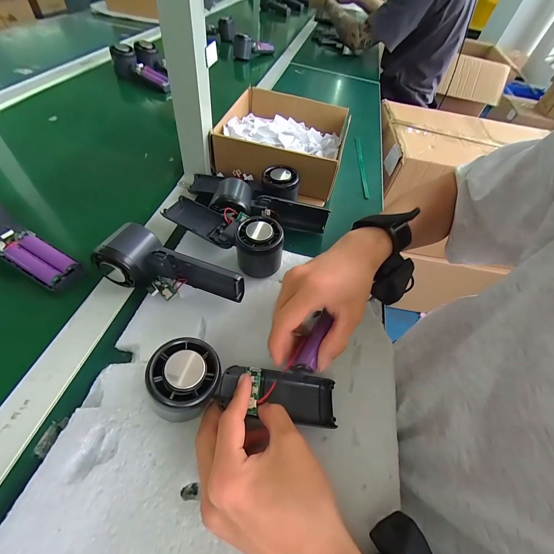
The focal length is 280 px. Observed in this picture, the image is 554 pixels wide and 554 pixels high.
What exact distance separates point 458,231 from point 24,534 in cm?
46.5

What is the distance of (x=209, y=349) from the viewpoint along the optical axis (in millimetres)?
230

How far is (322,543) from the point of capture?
156mm

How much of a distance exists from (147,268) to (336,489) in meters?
0.273

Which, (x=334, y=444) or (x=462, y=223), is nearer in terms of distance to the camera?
(x=334, y=444)

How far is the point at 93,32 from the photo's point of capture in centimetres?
103.5

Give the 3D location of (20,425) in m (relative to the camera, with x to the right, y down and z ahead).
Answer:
(-0.217, 0.125, 0.232)

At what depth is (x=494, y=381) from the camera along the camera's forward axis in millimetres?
216

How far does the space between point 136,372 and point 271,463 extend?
0.499 ft

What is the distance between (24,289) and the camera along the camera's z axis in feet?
1.217

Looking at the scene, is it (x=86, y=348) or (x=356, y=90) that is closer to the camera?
(x=86, y=348)

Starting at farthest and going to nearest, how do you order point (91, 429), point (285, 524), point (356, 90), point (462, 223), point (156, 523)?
point (356, 90), point (462, 223), point (91, 429), point (156, 523), point (285, 524)

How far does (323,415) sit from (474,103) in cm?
172.4

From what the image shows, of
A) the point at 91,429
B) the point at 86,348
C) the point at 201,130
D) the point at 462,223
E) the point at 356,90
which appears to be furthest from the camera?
the point at 356,90

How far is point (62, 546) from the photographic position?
7.30 inches

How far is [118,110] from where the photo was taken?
73.0 cm

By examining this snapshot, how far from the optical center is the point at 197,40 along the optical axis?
0.319 m

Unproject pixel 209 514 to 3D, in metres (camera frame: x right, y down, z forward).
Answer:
(-0.042, 0.146, 0.170)

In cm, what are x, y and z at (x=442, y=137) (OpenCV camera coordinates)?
(51.5, -43.4, 85.9)

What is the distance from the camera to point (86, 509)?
0.198 m

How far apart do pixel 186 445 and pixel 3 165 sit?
669 mm

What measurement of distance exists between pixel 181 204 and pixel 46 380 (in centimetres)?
24.1

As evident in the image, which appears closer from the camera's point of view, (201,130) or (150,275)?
(150,275)
